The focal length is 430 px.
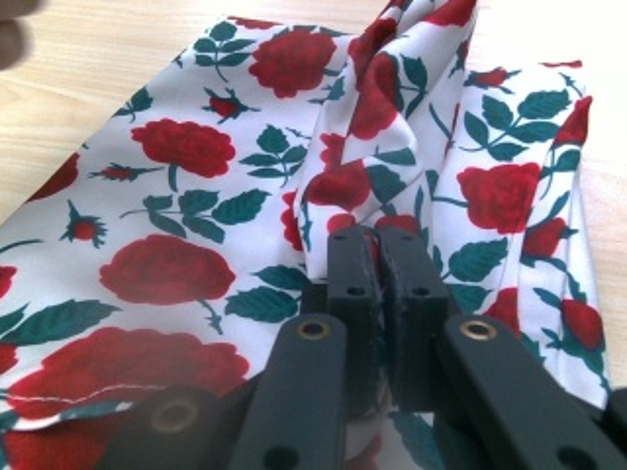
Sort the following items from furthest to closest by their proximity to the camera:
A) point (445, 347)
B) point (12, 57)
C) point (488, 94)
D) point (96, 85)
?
1. point (96, 85)
2. point (488, 94)
3. point (12, 57)
4. point (445, 347)

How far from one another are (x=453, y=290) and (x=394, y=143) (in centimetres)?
5.3

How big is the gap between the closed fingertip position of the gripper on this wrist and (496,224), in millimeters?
64

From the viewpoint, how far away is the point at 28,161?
21.5 centimetres

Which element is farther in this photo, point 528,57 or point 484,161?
point 528,57

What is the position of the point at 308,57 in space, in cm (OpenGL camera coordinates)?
(-0.2, 8.1, -19.5)

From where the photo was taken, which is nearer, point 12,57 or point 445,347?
point 445,347

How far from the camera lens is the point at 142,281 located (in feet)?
0.497

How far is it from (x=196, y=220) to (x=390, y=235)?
9.1 cm

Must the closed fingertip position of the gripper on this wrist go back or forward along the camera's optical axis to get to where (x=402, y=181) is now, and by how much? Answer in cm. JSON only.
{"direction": "forward", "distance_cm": 2.6}

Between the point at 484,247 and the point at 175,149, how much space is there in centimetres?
13.1

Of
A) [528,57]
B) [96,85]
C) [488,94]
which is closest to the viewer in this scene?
[488,94]

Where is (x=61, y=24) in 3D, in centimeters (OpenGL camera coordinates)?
(-18.1, 15.1, -31.2)

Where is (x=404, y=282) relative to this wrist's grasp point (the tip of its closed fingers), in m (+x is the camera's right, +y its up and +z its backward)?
(0.003, -0.003, 0.032)

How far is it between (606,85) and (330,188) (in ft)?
0.553

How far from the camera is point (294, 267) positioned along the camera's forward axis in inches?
5.70

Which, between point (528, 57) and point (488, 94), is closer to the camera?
point (488, 94)

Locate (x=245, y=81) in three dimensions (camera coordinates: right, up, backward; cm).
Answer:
(-3.1, 7.1, -19.7)

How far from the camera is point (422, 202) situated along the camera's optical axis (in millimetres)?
142

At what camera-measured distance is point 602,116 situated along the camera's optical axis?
0.629ft

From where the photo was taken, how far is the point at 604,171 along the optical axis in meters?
0.171

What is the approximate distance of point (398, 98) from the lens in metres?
0.160

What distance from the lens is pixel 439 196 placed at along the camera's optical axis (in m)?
0.161

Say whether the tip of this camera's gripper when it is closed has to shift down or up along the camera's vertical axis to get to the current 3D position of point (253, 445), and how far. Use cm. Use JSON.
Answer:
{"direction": "down", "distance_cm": 1.7}

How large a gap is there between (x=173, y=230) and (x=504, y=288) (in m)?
0.119

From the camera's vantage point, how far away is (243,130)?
0.191 metres

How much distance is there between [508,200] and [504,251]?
22mm
